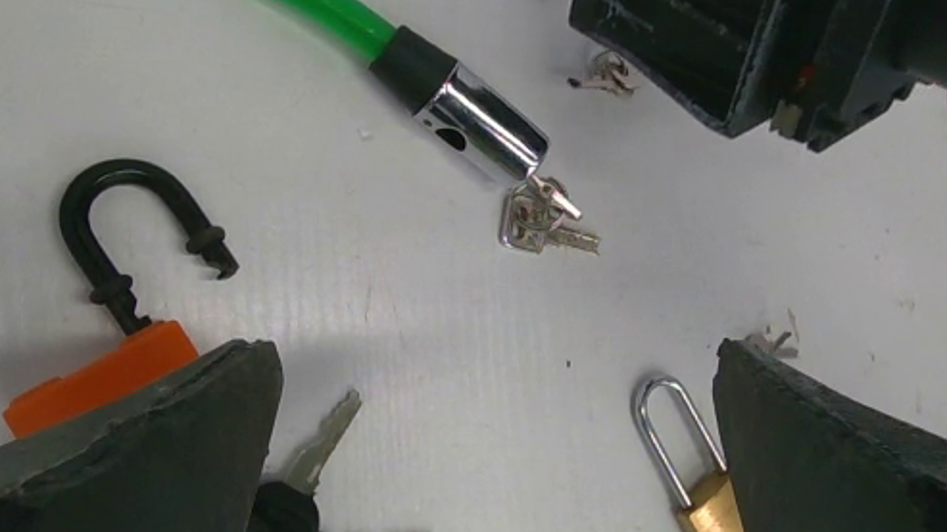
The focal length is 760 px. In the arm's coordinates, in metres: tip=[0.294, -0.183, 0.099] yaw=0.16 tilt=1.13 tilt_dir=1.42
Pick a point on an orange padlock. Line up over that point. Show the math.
Orange padlock: pixel (106, 365)
Going straight down, the gripper lands at: (343, 366)
Error right in the picture ≈ -0.063 m
Error up in the picture ≈ -0.002 m
Picture right, in the arm's axes = (cos(yaw), sin(yaw)) = (cos(0.16), sin(0.16)) = (0.987, 0.159)
Picture up, in the arm's axes = (-sin(yaw), cos(yaw)) = (-0.159, 0.987)
Move = error right · picture right + error up · picture up = -0.063 · (0.987, 0.159) + (-0.002) · (-0.159, 0.987) = (-0.062, -0.012) m
Target = tip + move = (0.294, -0.183) + (-0.062, -0.012) = (0.232, -0.195) m
Length of the move = √((-0.062)² + (-0.012)²) = 0.063 m
Lined up before the move (within 0.02 m)? 0.063 ≥ 0.02, so no
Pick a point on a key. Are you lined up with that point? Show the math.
Key: pixel (602, 79)
Going straight down, the gripper lands at: (343, 366)
Error right in the picture ≈ 0.091 m
Error up in the picture ≈ 0.106 m
Picture right, in the arm's axes = (cos(yaw), sin(yaw)) = (cos(0.16), sin(0.16)) = (0.987, 0.159)
Picture up, in the arm's axes = (-sin(yaw), cos(yaw)) = (-0.159, 0.987)
Move = error right · picture right + error up · picture up = 0.091 · (0.987, 0.159) + 0.106 · (-0.159, 0.987) = (0.073, 0.119) m
Target = tip + move = (0.294, -0.183) + (0.073, 0.119) = (0.367, -0.064) m
Length of the move = √(0.073² + 0.119²) = 0.140 m
Lined up (within 0.02 m)? 0.140 ≥ 0.02, so no
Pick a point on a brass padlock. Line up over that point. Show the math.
Brass padlock: pixel (702, 494)
Going straight down, the gripper lands at: (343, 366)
Error right in the picture ≈ 0.138 m
Error up in the picture ≈ -0.044 m
Picture right, in the arm's axes = (cos(yaw), sin(yaw)) = (cos(0.16), sin(0.16)) = (0.987, 0.159)
Picture up, in the arm's axes = (-sin(yaw), cos(yaw)) = (-0.159, 0.987)
Move = error right · picture right + error up · picture up = 0.138 · (0.987, 0.159) + (-0.044) · (-0.159, 0.987) = (0.143, -0.021) m
Target = tip + move = (0.294, -0.183) + (0.143, -0.021) = (0.437, -0.204) m
Length of the move = √(0.143² + (-0.021)²) = 0.145 m
Lined up before the move (within 0.02 m)? 0.145 ≥ 0.02, so no
